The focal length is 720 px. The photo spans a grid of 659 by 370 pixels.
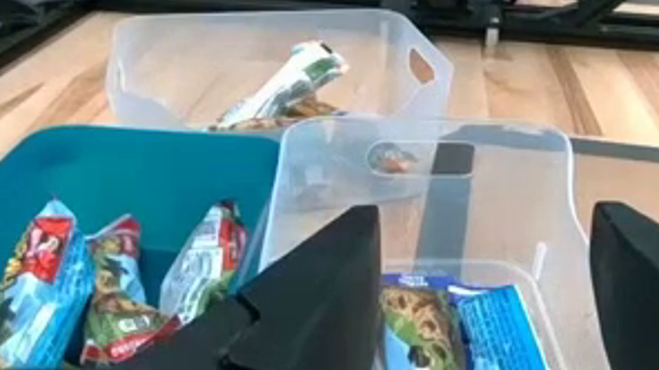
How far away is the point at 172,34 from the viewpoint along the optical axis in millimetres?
663

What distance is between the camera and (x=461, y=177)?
37.1 centimetres

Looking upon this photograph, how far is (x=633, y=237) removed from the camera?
88 mm

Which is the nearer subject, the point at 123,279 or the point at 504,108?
the point at 123,279

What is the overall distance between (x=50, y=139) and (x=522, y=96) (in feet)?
1.22

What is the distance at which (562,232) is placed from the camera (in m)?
0.35

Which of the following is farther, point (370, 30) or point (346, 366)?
point (370, 30)

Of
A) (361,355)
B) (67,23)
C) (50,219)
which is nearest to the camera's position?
(361,355)

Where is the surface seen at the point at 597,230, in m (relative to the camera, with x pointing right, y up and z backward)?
(0.038, -0.006, -0.098)

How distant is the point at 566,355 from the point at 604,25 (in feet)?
1.65

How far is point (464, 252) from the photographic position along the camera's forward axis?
397 millimetres

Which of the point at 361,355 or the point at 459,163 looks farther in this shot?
the point at 459,163

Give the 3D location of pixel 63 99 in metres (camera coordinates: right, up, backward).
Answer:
(-0.200, 0.067, -0.576)

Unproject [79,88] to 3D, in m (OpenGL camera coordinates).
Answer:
(-0.196, 0.079, -0.599)

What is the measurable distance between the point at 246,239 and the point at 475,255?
0.12 metres

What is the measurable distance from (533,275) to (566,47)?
0.39 metres

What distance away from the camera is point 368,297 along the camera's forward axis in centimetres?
9.2

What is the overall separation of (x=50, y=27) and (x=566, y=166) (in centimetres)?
53.8

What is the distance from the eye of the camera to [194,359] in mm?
65

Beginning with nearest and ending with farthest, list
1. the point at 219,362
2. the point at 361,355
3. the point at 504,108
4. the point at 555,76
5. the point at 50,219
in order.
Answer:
1. the point at 219,362
2. the point at 361,355
3. the point at 50,219
4. the point at 504,108
5. the point at 555,76

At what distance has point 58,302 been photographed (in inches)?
11.94

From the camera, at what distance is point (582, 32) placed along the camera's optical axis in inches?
28.07

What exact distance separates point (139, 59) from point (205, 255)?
0.36m
